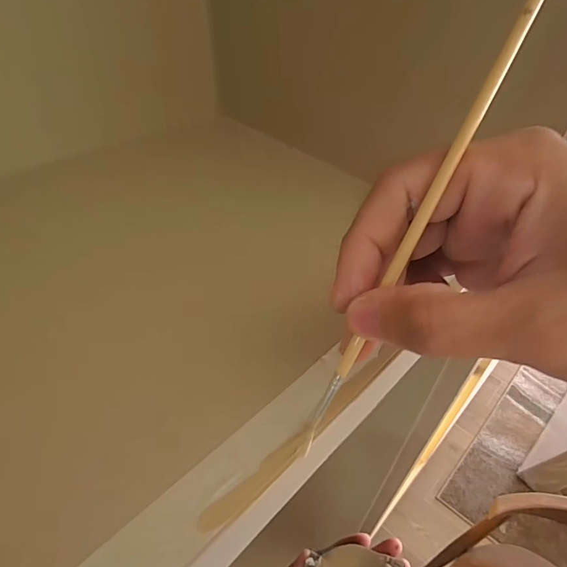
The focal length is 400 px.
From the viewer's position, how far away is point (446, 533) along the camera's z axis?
4.371 ft

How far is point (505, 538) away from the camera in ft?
4.278

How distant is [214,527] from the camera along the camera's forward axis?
12.8 centimetres

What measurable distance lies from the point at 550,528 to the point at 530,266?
1.799 metres

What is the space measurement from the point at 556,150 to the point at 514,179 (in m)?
0.016

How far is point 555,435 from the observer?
157.3cm

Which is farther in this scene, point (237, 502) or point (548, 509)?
point (548, 509)

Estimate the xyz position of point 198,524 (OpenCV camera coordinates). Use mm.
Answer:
(-28, 83, 129)

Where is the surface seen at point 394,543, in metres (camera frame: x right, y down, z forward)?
(0.093, 0.216, 0.294)

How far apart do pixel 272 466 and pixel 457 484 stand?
1.674m

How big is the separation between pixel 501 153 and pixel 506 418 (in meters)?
1.949

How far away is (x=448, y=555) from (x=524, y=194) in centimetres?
133.7

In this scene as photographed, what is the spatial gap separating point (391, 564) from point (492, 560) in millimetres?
1066

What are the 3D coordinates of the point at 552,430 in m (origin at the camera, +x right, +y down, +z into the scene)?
(1.216, 0.662, 1.593)

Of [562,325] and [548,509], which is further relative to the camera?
[548,509]

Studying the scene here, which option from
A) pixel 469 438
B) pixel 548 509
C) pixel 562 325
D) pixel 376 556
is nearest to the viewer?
pixel 562 325

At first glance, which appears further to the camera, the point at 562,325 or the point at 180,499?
the point at 180,499

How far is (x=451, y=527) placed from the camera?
135.0 centimetres

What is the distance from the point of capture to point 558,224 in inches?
4.49

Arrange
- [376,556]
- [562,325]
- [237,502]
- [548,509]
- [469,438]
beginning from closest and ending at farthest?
[562,325] < [237,502] < [376,556] < [548,509] < [469,438]

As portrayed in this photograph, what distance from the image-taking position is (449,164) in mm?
129

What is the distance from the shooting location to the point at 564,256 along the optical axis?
0.112 metres

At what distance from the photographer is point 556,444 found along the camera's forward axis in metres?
1.523
